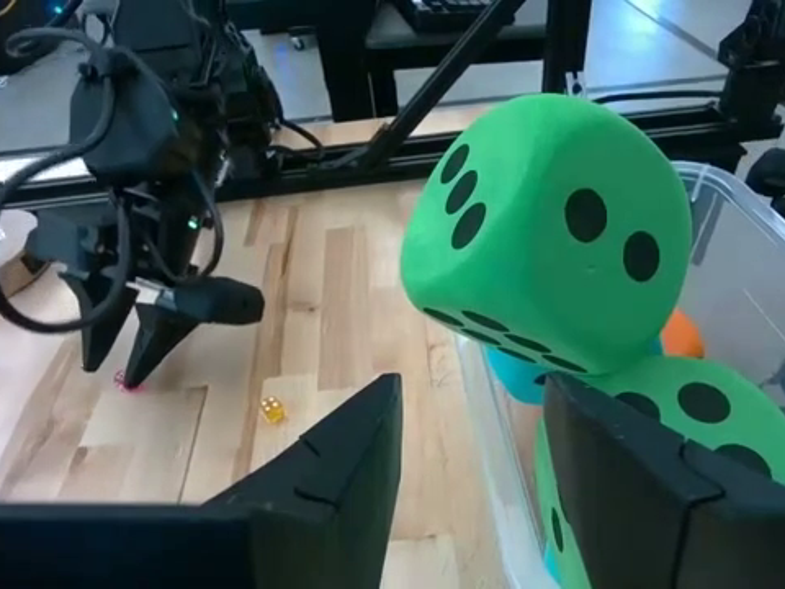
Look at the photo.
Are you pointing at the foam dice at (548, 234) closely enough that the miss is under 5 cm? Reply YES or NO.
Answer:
YES
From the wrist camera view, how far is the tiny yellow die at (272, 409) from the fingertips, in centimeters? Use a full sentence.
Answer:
The tiny yellow die at (272, 409) is located 31.8 cm from the end effector's fingertips.
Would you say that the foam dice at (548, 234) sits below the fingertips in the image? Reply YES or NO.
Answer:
NO.
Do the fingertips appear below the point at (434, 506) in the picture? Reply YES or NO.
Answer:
NO.
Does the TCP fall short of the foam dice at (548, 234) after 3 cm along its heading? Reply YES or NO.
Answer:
YES
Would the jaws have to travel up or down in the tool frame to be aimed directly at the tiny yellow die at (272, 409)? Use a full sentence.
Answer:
For pointing at the tiny yellow die at (272, 409), the required vertical shift in the gripper frame is down.
